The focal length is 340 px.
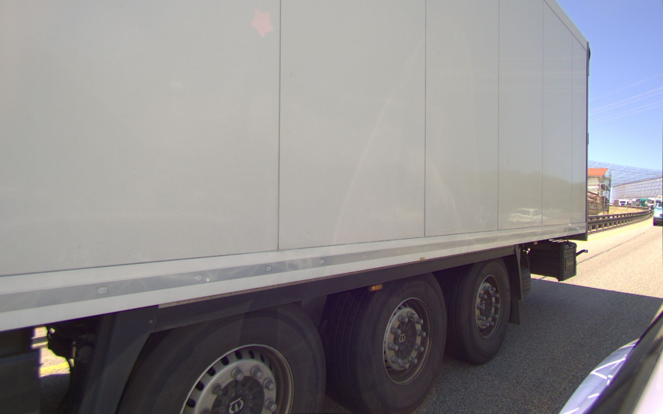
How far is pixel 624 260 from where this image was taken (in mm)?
9292

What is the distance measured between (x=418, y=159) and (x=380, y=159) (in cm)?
49

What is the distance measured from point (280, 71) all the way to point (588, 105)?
5.77m

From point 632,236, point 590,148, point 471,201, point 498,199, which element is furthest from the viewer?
point 632,236

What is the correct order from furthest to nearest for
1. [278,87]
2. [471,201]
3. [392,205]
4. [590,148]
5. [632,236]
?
1. [632,236]
2. [590,148]
3. [471,201]
4. [392,205]
5. [278,87]

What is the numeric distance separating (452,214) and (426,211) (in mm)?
357

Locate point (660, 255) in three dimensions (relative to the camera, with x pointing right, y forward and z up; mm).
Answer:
(10234, 10514, -1538)

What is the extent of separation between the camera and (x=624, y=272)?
25.2 feet

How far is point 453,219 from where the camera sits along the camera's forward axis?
2682mm

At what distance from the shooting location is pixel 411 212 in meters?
2.14

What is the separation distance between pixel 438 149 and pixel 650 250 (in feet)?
45.7

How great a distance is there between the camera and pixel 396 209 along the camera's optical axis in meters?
2.06

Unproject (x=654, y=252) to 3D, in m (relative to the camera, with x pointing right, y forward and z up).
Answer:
(10.74, 11.24, -1.56)

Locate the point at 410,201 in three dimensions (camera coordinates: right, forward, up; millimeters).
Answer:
(562, 2321, 8)

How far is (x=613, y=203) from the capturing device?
68343 millimetres

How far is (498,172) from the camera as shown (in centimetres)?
316

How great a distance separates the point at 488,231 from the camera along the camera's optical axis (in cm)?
302

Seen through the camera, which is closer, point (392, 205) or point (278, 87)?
point (278, 87)

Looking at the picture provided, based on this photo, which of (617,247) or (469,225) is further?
(617,247)

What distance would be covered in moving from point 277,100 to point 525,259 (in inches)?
236

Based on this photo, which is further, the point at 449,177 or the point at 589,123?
the point at 589,123

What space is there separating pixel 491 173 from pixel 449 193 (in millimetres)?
694

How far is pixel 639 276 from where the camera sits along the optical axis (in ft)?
23.9
